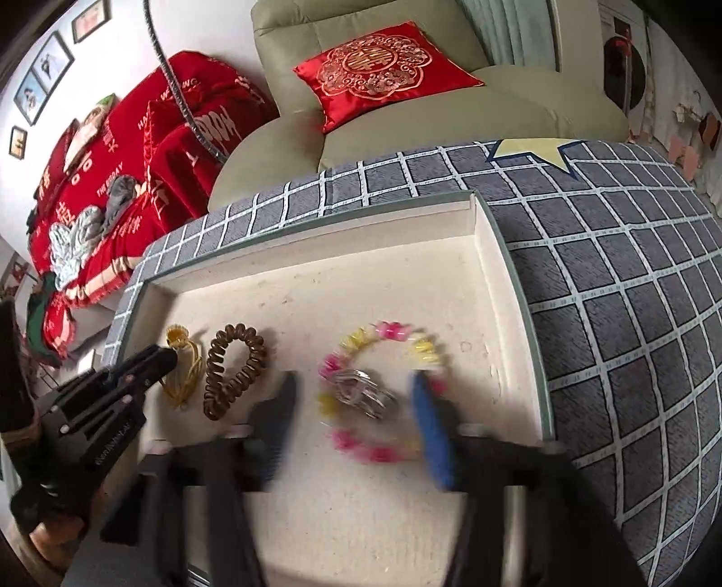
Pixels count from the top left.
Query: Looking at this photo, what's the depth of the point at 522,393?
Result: Roughly 9.7 centimetres from the viewpoint.
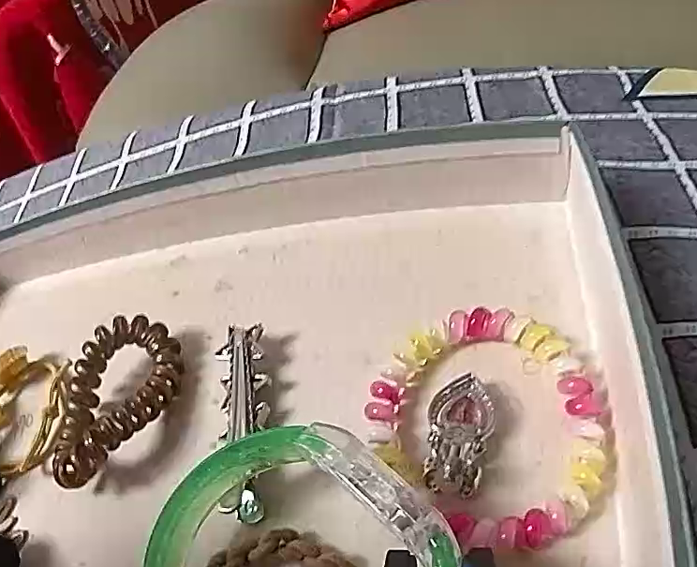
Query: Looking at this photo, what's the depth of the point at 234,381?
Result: Roughly 17.1 centimetres from the viewpoint.
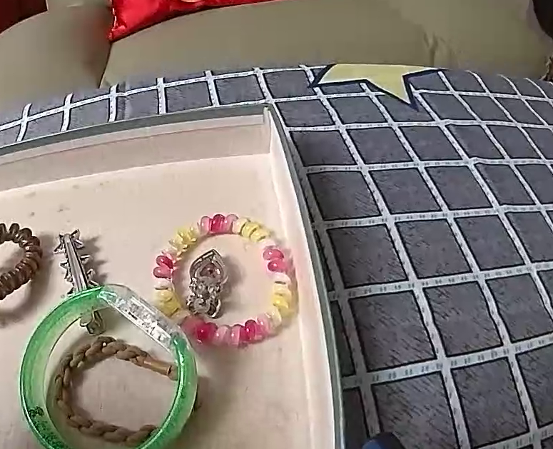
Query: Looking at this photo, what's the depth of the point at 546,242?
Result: Roughly 23.3 centimetres from the viewpoint.
